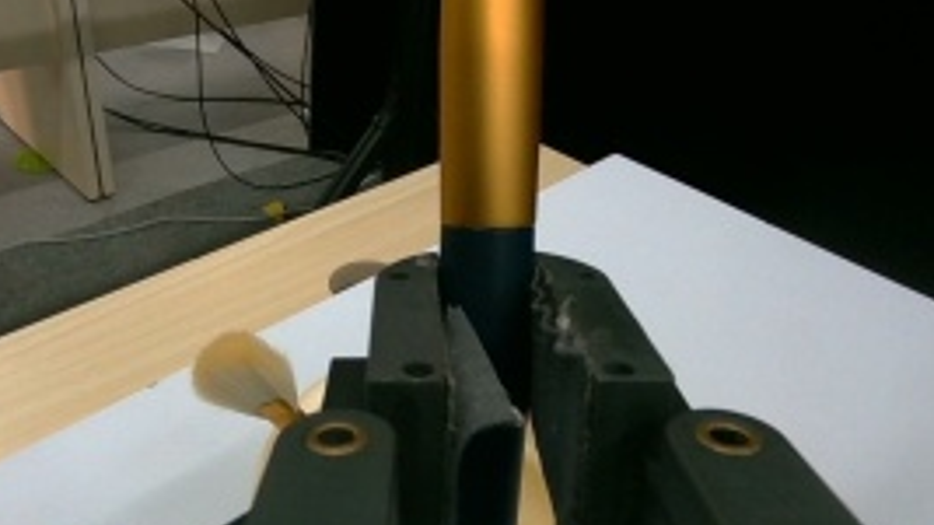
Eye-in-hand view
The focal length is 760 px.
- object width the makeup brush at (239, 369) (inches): 1.0
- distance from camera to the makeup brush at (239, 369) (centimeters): 18.0
